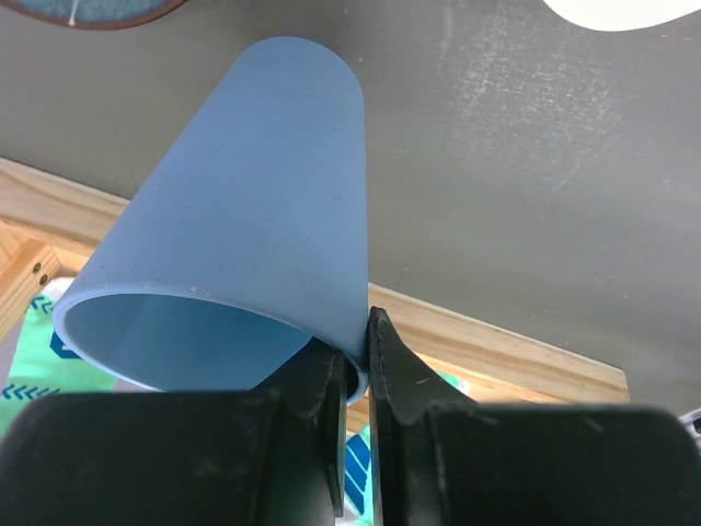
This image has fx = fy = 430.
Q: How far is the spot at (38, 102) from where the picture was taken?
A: 27.9 cm
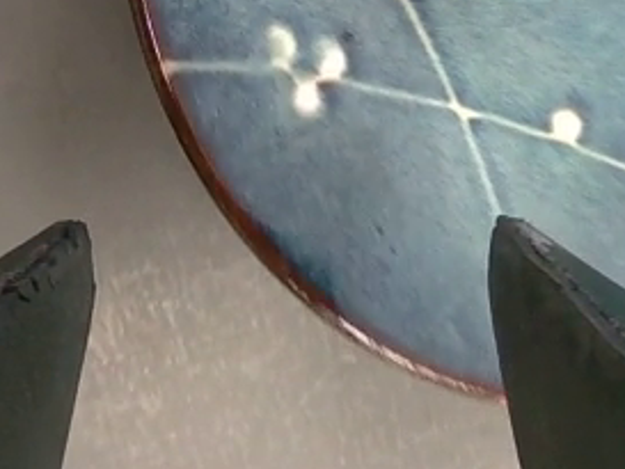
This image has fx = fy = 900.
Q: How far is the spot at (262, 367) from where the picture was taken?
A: 20.5 cm
